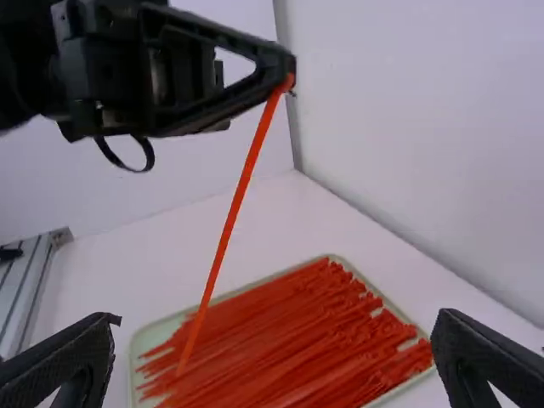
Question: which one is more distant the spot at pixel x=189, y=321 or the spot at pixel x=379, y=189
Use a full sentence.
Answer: Ranking the spot at pixel x=189, y=321 and the spot at pixel x=379, y=189 by depth, the farther comes out as the spot at pixel x=379, y=189.

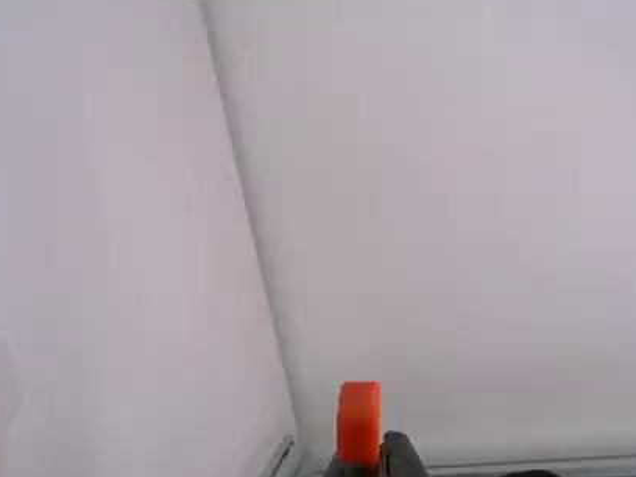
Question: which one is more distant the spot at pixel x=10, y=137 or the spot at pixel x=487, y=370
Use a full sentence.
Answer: Ranking the spot at pixel x=10, y=137 and the spot at pixel x=487, y=370 by depth, the farther comes out as the spot at pixel x=487, y=370.

